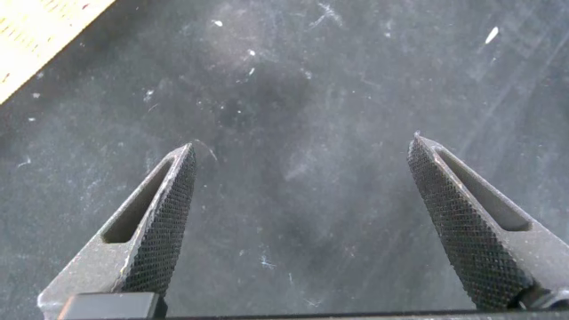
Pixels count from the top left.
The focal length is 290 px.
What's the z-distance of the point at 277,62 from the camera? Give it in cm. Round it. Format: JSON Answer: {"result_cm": 24}
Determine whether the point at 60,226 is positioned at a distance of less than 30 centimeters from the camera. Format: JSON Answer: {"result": true}
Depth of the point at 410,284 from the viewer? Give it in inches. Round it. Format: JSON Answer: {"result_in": 9}
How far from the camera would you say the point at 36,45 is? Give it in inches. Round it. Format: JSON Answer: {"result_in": 8}
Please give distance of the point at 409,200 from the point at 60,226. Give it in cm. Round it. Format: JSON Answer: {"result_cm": 27}
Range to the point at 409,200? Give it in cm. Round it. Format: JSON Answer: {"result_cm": 24}
